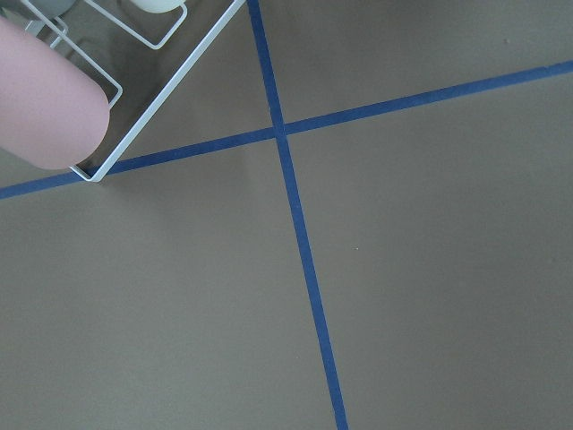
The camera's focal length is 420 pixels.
The range from the camera to the point at (48, 236) is 38.2 cm.
The distance from the camera to the point at (66, 336) comes out to 38.4 cm.
The scene depth at the point at (430, 236) is 36.5 cm.
From the viewpoint of this photo, the point at (431, 412) is 36.9 cm away.
The point at (531, 210) sits 36.0 cm from the camera.
